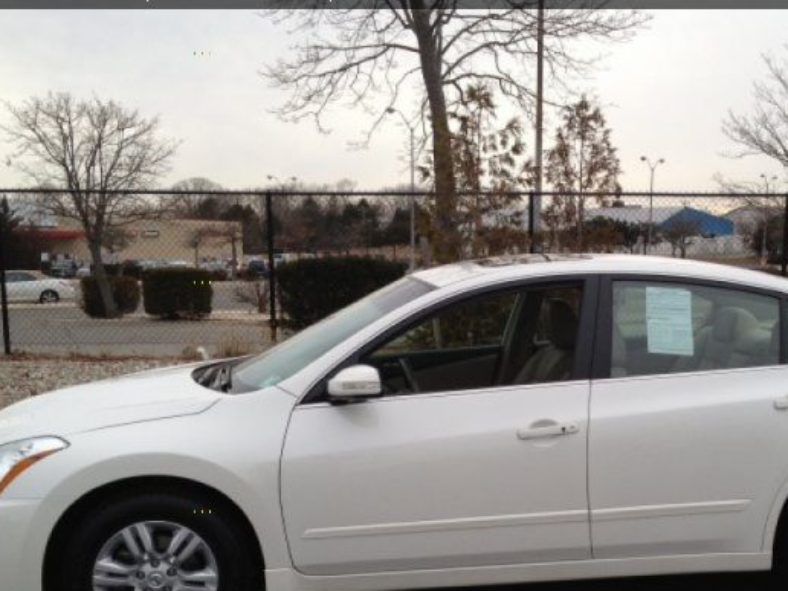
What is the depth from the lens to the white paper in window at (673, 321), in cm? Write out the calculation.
Edge pixels: (668, 286), (670, 355)
Real size parallel to the image plane ≈ 30.5 cm
Apparent size = √((670 - 668)² + (355 - 286)²) = 69 px
Focal length ≈ 1040 px
Distance = focal length × real size / apparent size = 1040 × 30.5 / 69 = 459.7 cm
